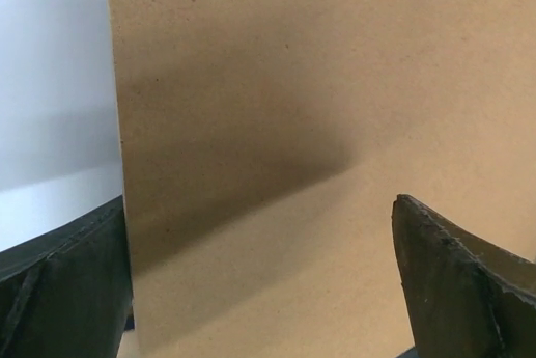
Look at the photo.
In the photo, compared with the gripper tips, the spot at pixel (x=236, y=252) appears lower.
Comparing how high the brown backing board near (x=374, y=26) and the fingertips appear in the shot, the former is higher.
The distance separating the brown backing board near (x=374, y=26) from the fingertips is 0.07 m.
